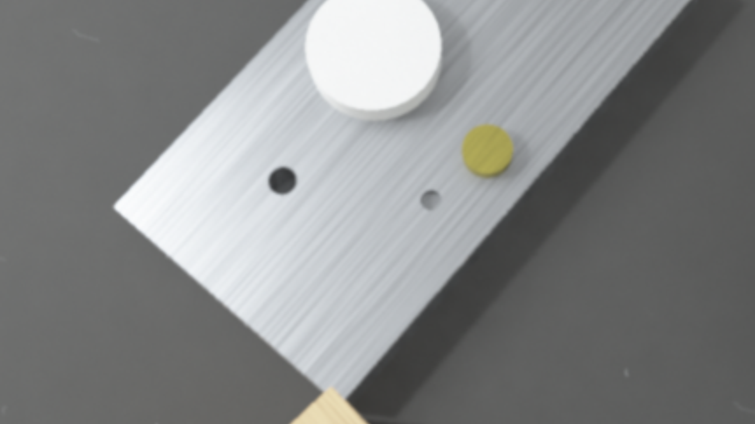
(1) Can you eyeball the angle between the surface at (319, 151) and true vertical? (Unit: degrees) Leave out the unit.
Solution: 90
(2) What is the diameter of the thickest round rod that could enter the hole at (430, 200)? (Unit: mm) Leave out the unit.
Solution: 8
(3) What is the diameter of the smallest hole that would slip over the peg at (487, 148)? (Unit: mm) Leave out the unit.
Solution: 19
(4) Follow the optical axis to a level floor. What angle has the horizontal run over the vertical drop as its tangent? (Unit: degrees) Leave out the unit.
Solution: 14
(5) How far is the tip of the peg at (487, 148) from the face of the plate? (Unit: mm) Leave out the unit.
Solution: 7
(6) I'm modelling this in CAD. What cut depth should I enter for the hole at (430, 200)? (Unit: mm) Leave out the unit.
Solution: 5
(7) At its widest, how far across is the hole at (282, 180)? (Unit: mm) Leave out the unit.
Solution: 11
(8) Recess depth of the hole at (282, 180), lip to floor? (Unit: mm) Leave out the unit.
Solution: 20
